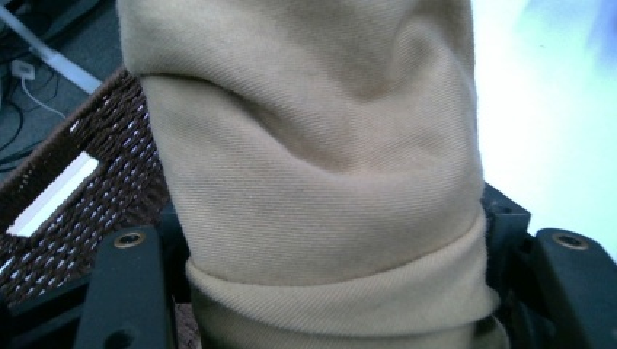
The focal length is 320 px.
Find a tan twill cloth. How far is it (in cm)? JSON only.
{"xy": [313, 181], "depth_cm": 6.1}
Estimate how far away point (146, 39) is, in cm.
6.1
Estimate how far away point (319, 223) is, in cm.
6.0
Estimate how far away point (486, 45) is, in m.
0.370
